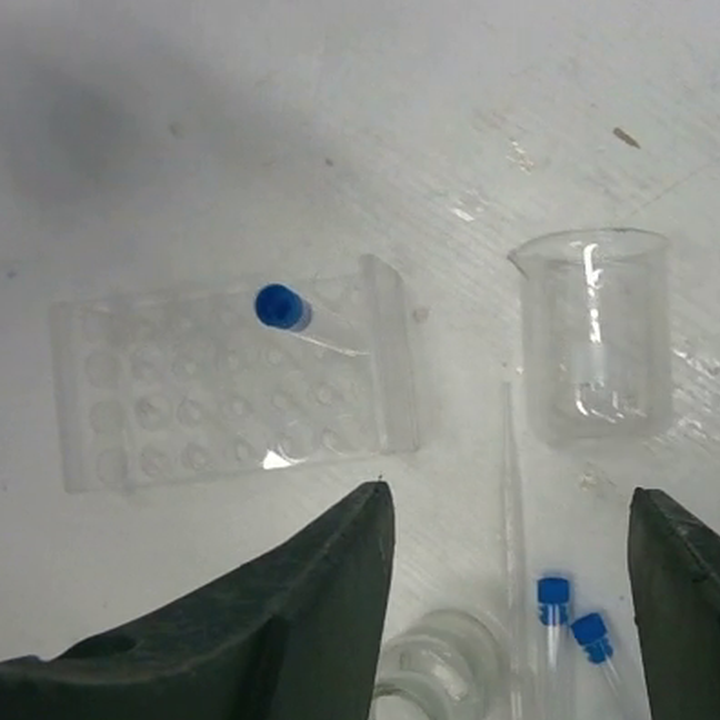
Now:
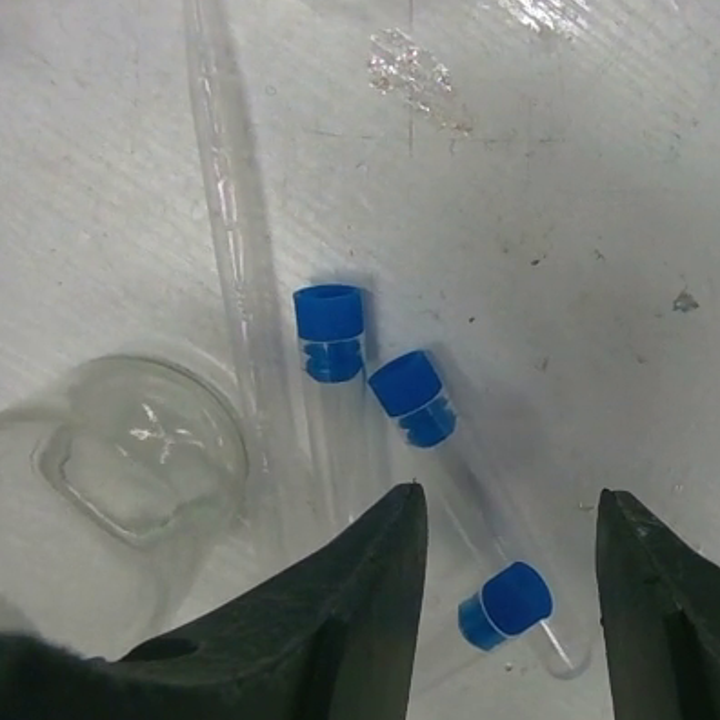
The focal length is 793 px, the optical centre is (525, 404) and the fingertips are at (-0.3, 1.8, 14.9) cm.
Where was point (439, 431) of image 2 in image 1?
[603, 656]
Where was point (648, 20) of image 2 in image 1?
[705, 459]
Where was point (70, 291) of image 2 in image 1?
[428, 576]
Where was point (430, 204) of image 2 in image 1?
[602, 540]
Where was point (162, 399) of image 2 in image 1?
[466, 631]
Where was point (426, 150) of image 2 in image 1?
[601, 514]
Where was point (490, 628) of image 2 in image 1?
out of view
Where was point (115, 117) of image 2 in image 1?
[462, 498]
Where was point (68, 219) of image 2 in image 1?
[433, 542]
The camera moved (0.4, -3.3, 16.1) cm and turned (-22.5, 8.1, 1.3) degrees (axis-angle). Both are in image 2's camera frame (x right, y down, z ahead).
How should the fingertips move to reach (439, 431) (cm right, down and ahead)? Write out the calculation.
Match in image 1: (603, 656)
Lens distortion: small
With the camera's turn undone = (603, 656) rotated by (22.5, -8.1, -1.3) degrees = (490, 335)
Parallax in y = 335 - 431 = -96 px
Pixels from centre = 335 - 404 = -69 px
Depth = (focal length × move down - pixels from centre × move ahead) / parallax = (793 × (-3.3) - (-69) × 16.1) / (-96) = (-2616.9 - (-1110.9)) / (-96) = -1506 / (-96) = 15.7 cm
Right of the camera = (x - centre x) × depth / focal length = (439 - 525) × 15.7 / 793 = -1.7 cm
Down from the camera = (y - centre y) × depth / focal length = (431 - 404) × 15.7 / 793 = 0.5 cm
From the fingertips = (right, down, depth) - fingertips = (-1.7, 0.5, 15.7) - (-0.3, 1.8, 14.9) = (-1.4, -1.3, 0.8) cm
Would closing now pinch that exact spot? maybe
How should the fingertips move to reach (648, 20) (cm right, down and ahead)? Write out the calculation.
Match in image 1: (705, 459)
Lens distortion: small
With the camera's turn undone = (705, 459) rotated by (22.5, -8.1, -1.3) degrees = (593, 137)
Parallax in y = 137 - 20 = 117 px
Pixels from centre = 137 - 404 = -267 px
Depth = (focal length × move down - pixels from centre × move ahead) / parallax = (793 × (-3.3) - (-267) × 16.1) / 117 = (-2616.9 - (-4298.7)) / 117 = 1681.8 / 117 = 14.4 cm
Right of the camera = (x - centre x) × depth / focal length = (648 - 525) × 14.4 / 793 = 2.2 cm
Down from the camera = (y - centre y) × depth / focal length = (20 - 404) × 14.4 / 793 = -7.0 cm
From the fingertips = (right, down, depth) - fingertips = (2.2, -7.0, 14.4) - (-0.3, 1.8, 14.9) = (2.5, -8.8, -0.5) cm
Would closing now pinch that exact spot? no
